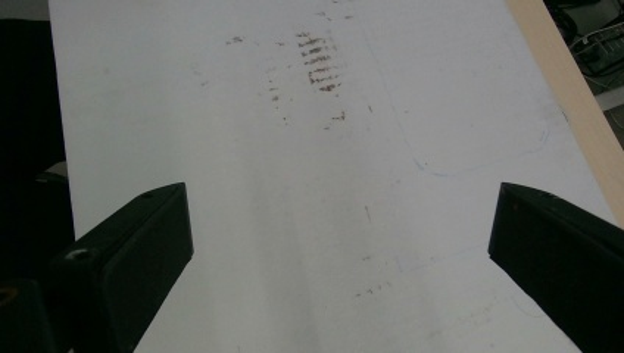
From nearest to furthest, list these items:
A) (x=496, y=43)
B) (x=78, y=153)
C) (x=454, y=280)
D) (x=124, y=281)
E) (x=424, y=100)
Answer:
(x=124, y=281) → (x=78, y=153) → (x=454, y=280) → (x=424, y=100) → (x=496, y=43)

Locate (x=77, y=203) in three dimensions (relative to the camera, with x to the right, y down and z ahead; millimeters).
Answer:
(-189, 22, 256)

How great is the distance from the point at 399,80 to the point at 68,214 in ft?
1.378

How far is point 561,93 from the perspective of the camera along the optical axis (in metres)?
0.388

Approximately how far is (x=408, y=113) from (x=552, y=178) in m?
0.171

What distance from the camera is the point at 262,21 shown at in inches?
13.07

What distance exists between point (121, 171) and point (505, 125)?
0.384m

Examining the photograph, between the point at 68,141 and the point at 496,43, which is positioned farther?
the point at 496,43

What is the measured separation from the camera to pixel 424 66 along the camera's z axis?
1.150 feet

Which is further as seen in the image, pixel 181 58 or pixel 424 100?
pixel 424 100

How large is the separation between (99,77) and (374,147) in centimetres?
26.3

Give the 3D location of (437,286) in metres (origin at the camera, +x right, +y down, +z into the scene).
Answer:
(0.114, 0.099, 0.287)

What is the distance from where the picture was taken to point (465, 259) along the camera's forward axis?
298mm

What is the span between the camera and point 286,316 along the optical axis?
0.259 metres

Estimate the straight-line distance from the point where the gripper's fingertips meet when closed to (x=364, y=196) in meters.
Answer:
0.191

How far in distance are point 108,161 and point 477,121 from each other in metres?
0.361

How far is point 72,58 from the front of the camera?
28.8 cm

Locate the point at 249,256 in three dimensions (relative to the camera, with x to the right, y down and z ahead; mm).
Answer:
(-52, 67, 267)

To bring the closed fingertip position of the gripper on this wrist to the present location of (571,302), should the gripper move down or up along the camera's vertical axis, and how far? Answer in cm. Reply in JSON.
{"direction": "down", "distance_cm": 2.1}

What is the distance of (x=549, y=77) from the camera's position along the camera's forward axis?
390 millimetres

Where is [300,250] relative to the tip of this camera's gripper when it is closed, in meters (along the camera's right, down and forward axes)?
(-0.018, 0.058, 0.163)

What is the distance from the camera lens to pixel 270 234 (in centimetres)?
27.5

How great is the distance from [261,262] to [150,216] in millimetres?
203

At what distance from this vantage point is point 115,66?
29.3 cm

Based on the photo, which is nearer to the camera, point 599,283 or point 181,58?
point 599,283

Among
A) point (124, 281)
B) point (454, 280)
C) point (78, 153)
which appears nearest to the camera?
point (124, 281)

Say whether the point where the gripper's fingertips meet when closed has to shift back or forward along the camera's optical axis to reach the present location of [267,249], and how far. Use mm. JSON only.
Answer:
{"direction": "forward", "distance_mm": 159}
